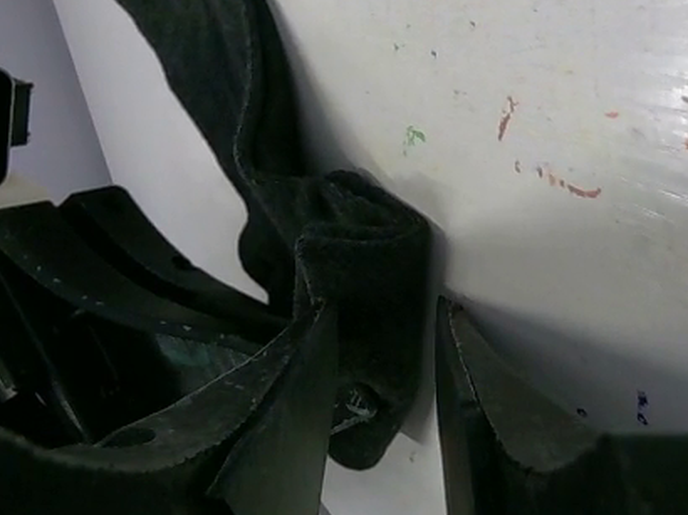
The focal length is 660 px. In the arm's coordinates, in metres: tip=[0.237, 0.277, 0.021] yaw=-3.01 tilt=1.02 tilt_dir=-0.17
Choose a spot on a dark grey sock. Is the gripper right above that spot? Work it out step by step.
Dark grey sock: at (331, 235)
Where the gripper would land: (386, 318)
Error right in the image ≈ -0.015 m
Error up in the image ≈ 0.016 m
Image right, in the arm's axes = (cos(yaw), sin(yaw)) = (cos(-3.01), sin(-3.01)) = (-0.991, -0.131)
Image up, in the arm's axes = (-sin(yaw), cos(yaw)) = (0.131, -0.991)
Move = error right · image right + error up · image up = -0.015 · (-0.991, -0.131) + 0.016 · (0.131, -0.991) = (0.017, -0.014) m
Target = tip + move = (0.237, 0.277) + (0.017, -0.014) = (0.254, 0.263) m
Length of the move = √(0.017² + (-0.014)²) = 0.022 m
Lined up (within 0.02 m)? 0.022 ≥ 0.02, so no
